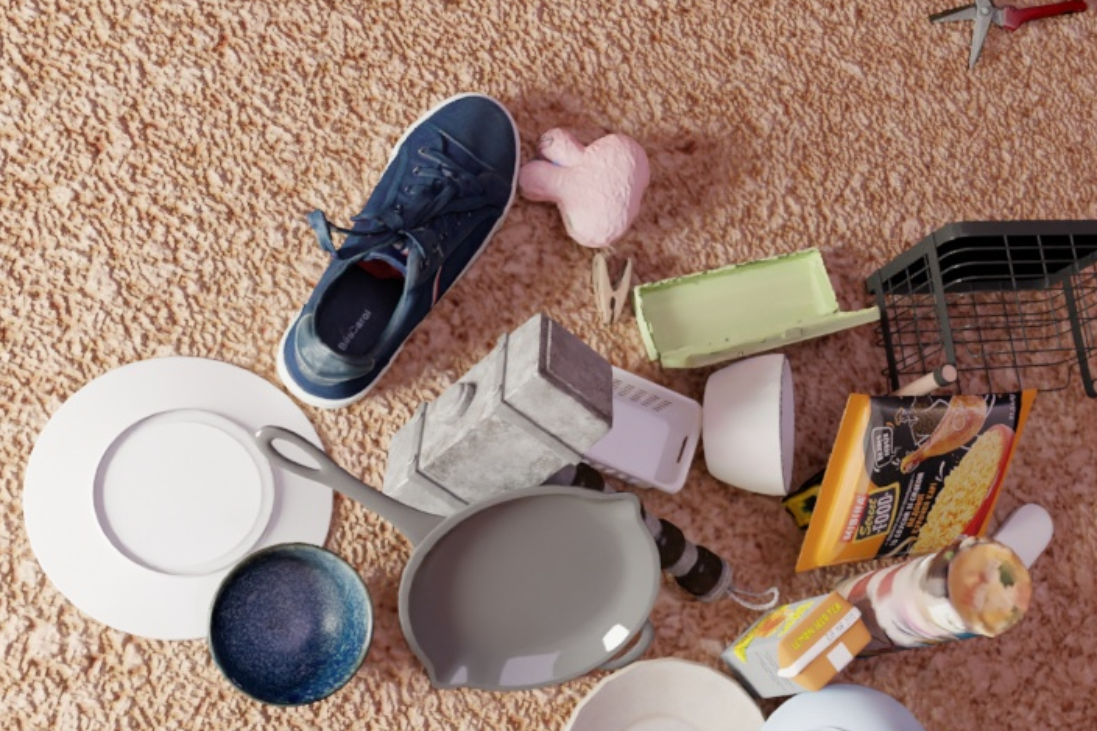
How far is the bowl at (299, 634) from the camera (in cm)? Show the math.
Edges: (208, 625), (372, 624)
Actual size: about 11.6 cm
Apparent size = sqrt((372 - 208)^2 + (625 - 624)^2) = 164 px
Focal length: about 1430 px
Distance = focal length * actual size / apparent size = 1430 * 11.6 / 164 = 101.1 cm
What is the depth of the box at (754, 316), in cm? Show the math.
Edges: (648, 357), (878, 308)
Actual size: about 20.2 cm
Apparent size = sqrt((878 - 648)^2 + (357 - 308)^2) = 235 px
Distance = focal length * actual size / apparent size = 1430 * 20.2 / 235 = 122.9 cm
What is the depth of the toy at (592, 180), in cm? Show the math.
Edges: (518, 180), (650, 180)
Actual size: about 11.1 cm
Apparent size = 650 - 518 = 132 px
Distance = focal length * actual size / apparent size = 1430 * 11.1 / 132 = 120.2 cm
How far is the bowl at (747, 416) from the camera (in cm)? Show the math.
Edges: (761, 355), (761, 494)
Actual size: about 11.5 cm
Apparent size = 494 - 355 = 139 px
Distance = focal length * actual size / apparent size = 1430 * 11.5 / 139 = 118.3 cm
